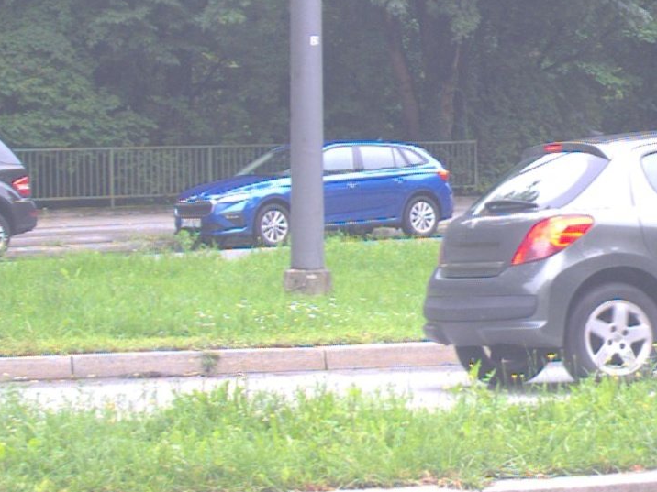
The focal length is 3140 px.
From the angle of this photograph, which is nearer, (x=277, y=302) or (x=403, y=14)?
(x=277, y=302)

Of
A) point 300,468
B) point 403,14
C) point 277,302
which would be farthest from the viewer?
point 403,14

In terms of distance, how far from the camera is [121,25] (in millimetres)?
53436

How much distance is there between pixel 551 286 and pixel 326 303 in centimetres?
514

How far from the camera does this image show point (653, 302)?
1731cm

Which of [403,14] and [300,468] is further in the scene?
[403,14]

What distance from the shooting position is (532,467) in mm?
11524

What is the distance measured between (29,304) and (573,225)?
6.10 metres

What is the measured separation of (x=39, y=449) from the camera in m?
11.1

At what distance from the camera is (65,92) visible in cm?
5252

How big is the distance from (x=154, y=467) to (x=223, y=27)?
152ft

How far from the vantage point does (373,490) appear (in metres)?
11.1

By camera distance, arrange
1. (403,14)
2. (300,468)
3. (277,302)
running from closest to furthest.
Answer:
(300,468) < (277,302) < (403,14)

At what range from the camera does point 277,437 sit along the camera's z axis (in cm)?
1159

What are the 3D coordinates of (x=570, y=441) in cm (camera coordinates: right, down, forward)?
(90, 72, 1164)

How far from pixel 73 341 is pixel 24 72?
3294 cm

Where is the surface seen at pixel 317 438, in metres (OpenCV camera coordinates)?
(-0.04, 0.72, 11.86)

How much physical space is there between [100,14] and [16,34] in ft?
4.79

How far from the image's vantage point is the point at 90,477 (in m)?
11.0

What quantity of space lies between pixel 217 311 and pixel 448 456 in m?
9.89

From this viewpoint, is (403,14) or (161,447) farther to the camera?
(403,14)

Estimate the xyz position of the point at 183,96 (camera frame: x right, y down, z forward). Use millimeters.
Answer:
(-2774, -2855, 60605)

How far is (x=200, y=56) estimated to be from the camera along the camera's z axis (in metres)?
53.2
